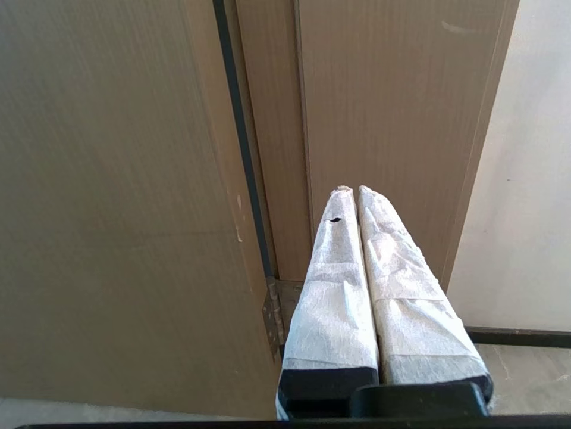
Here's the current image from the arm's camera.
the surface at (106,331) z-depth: 24 inches.
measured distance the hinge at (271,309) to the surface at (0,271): 14 inches.
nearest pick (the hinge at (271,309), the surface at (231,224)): The surface at (231,224).
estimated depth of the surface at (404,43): 13 inches.
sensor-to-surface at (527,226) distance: 25 inches.
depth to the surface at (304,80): 15 inches.
